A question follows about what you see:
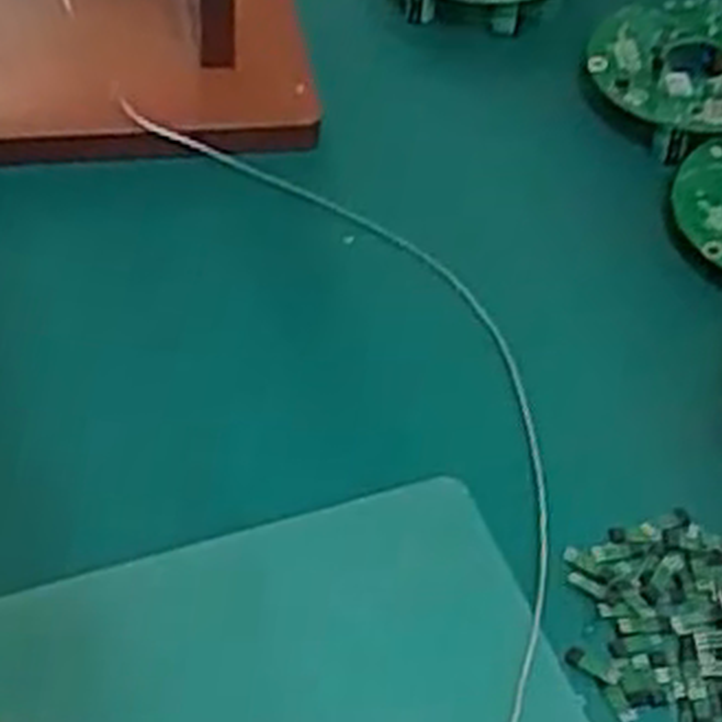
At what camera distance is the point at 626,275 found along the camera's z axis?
364mm

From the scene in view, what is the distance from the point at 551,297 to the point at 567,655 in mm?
108

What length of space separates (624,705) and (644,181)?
0.165 meters

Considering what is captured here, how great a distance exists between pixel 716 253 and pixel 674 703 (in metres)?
0.131

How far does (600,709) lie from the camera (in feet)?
0.895

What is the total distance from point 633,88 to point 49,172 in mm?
167

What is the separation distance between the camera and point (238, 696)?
25.9cm

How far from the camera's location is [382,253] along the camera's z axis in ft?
1.182

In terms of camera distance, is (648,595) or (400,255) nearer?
(648,595)

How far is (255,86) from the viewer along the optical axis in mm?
384

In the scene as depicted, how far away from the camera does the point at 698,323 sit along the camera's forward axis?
34.7 cm

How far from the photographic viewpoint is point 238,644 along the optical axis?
0.872ft

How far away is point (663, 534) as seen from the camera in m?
0.304

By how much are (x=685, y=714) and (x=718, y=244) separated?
13.6 centimetres

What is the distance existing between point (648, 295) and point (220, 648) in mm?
159

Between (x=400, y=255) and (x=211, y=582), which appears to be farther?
(x=400, y=255)

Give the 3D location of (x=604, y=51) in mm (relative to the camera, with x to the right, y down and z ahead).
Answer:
(72, -91, 401)

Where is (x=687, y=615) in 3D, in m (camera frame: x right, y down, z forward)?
(0.072, 0.056, 0.290)

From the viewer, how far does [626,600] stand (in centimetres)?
29.2

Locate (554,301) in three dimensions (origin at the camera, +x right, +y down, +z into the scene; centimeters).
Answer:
(5.1, -1.6, 35.4)
